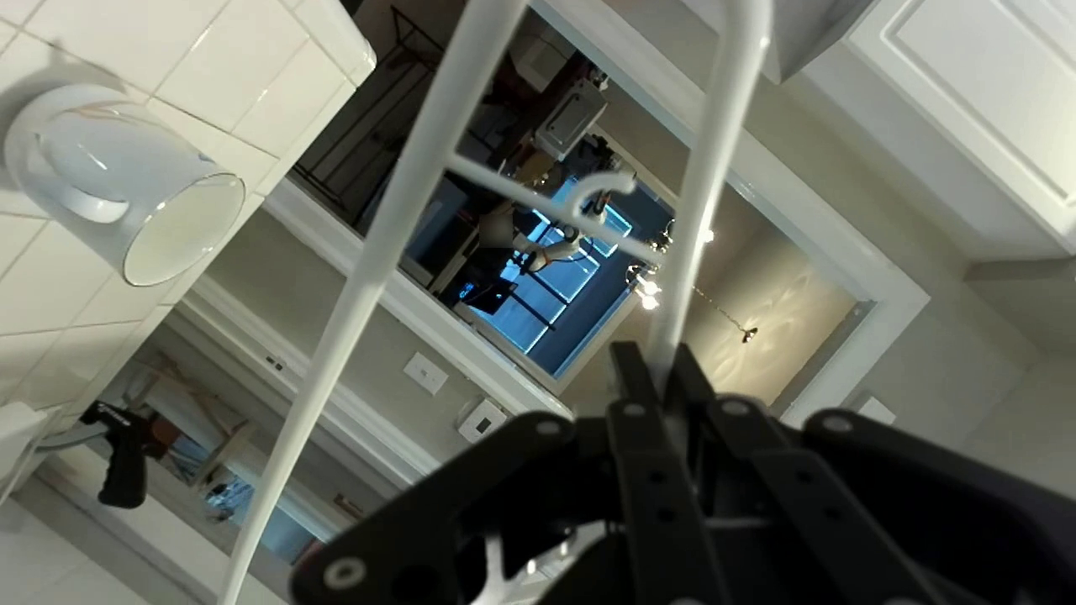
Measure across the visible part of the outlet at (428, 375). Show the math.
Real span: about 11.4 cm
Endpoints: (409, 360), (442, 386)
Apparent span = sqrt((442 - 409)^2 + (386 - 360)^2) = 42 px
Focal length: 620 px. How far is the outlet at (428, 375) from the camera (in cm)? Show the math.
Distance from the camera = focal length * real span / apparent span = 620 * 11.4 / 42 = 168.3 cm
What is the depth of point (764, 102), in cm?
176.3
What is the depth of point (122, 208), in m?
0.340
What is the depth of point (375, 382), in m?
1.710
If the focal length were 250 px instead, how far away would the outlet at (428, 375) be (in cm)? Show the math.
Distance from the camera = focal length * real span / apparent span = 250 * 11.4 / 42 = 67.9 cm
